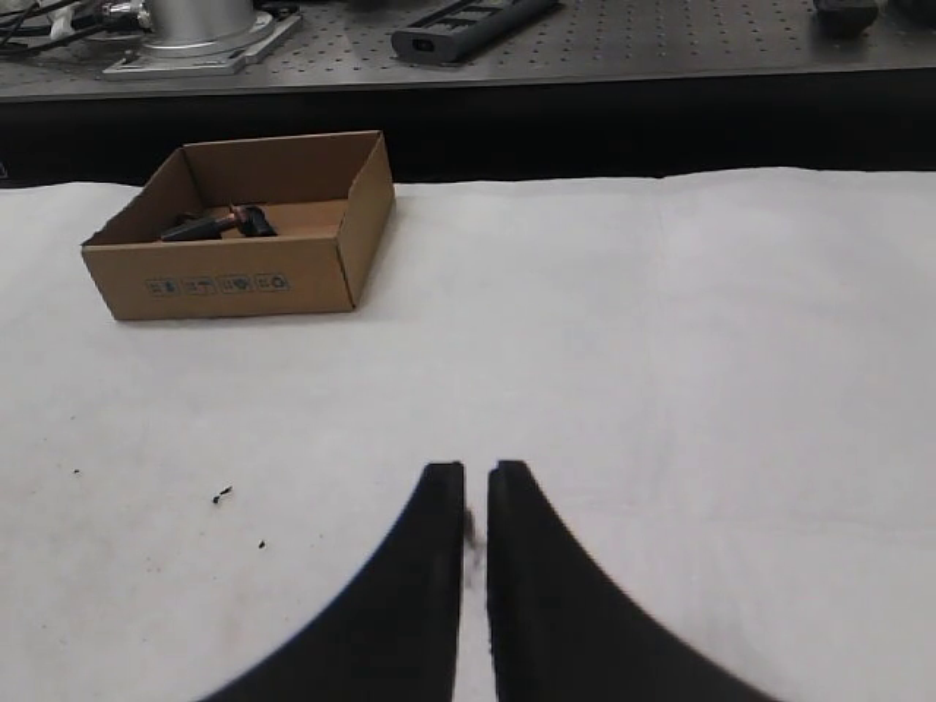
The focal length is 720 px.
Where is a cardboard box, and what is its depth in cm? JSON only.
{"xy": [323, 186], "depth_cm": 51.6}
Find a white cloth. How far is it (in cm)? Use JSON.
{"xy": [699, 351], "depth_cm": 36.2}
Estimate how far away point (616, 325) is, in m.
0.386
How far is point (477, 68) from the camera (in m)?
0.552
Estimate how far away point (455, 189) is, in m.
0.531
